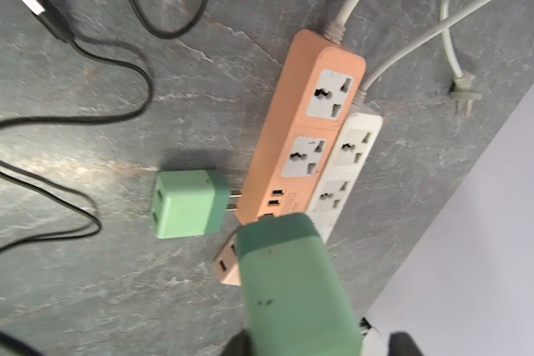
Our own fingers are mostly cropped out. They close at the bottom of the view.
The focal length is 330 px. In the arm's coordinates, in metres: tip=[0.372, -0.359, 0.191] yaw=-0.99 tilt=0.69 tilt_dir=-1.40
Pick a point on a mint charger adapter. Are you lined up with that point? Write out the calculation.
Mint charger adapter: pixel (296, 292)
Spot straight below the gripper: (141, 94)
Error right in the image: about -0.001 m
Error up in the image: about 0.026 m, after correcting for the viewing angle (in raw pixels, the point is below the landing spot)
Image right, in the arm's axes = (cos(yaw), sin(yaw)) = (cos(-0.99), sin(-0.99)) = (0.549, -0.836)
Image up, in the arm's axes = (-sin(yaw), cos(yaw)) = (0.836, 0.549)
Move = error right * image right + error up * image up = -0.001 * (0.549, -0.836) + 0.026 * (0.836, 0.549) = (0.021, 0.015) m
Goal = tip + move = (0.372, -0.359) + (0.021, 0.015) = (0.393, -0.344) m
Distance to move = sqrt(0.021^2 + 0.015^2) = 0.026 m
Lined up (within 0.02 m)? 0.026 >= 0.02, so no
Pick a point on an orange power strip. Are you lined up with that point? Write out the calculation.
Orange power strip: pixel (313, 127)
Spot straight below the gripper: (141, 94)
Error right in the image: about 0.099 m
Error up in the image: about -0.044 m
Image right, in the arm's axes = (cos(yaw), sin(yaw)) = (cos(-0.99), sin(-0.99)) = (0.549, -0.836)
Image up, in the arm's axes = (-sin(yaw), cos(yaw)) = (0.836, 0.549)
Move = error right * image right + error up * image up = 0.099 * (0.549, -0.836) + (-0.044) * (0.836, 0.549) = (0.018, -0.107) m
Goal = tip + move = (0.372, -0.359) + (0.018, -0.107) = (0.390, -0.466) m
Distance to move = sqrt(0.018^2 + (-0.107)^2) = 0.109 m
Lined up (within 0.02 m)? 0.109 >= 0.02, so no
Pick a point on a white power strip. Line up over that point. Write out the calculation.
White power strip: pixel (350, 159)
Spot straight below the gripper: (141, 94)
Error right in the image: about 0.140 m
Error up in the image: about -0.094 m
Image right, in the arm's axes = (cos(yaw), sin(yaw)) = (cos(-0.99), sin(-0.99)) = (0.549, -0.836)
Image up, in the arm's axes = (-sin(yaw), cos(yaw)) = (0.836, 0.549)
Move = error right * image right + error up * image up = 0.140 * (0.549, -0.836) + (-0.094) * (0.836, 0.549) = (-0.002, -0.169) m
Goal = tip + move = (0.372, -0.359) + (-0.002, -0.169) = (0.370, -0.528) m
Distance to move = sqrt((-0.002)^2 + (-0.169)^2) = 0.169 m
Lined up to begin with (within 0.02 m)? 0.169 >= 0.02, so no
